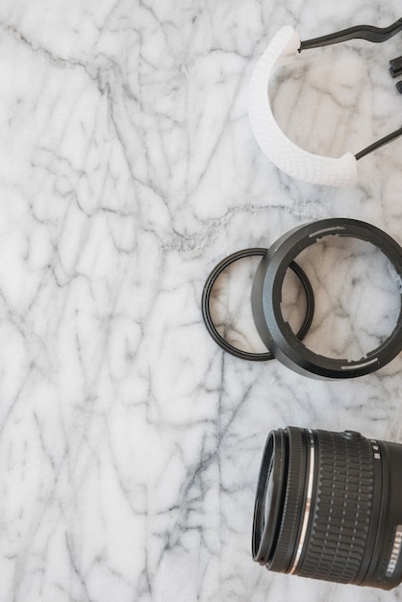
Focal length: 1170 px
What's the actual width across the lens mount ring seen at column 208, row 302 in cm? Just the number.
5.7
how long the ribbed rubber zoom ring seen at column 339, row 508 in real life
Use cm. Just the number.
6.5
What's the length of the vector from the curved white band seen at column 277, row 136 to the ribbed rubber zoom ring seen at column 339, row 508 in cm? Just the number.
18.2
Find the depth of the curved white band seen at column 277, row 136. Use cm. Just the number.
57.7
